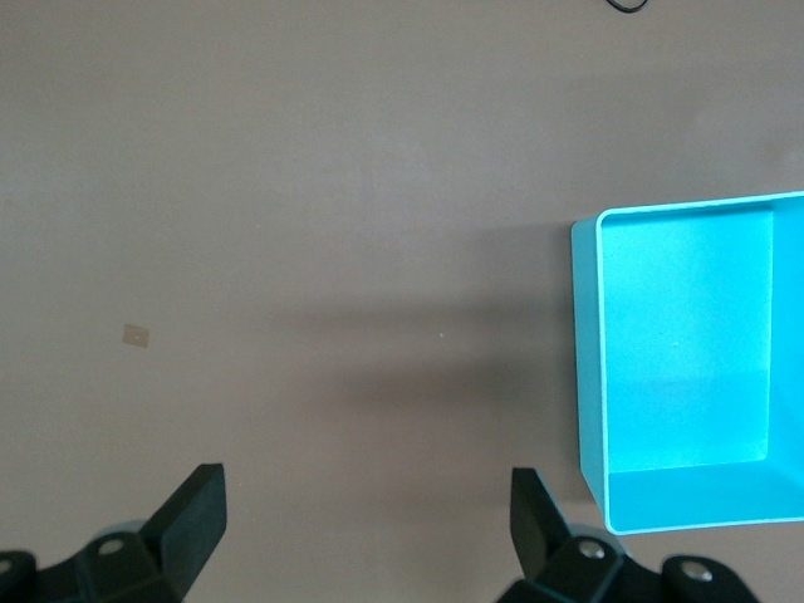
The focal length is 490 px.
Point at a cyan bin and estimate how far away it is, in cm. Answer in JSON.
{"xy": [691, 288], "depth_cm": 54.3}
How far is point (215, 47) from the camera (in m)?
0.51
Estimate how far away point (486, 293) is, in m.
0.55
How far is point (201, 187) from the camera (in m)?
0.54
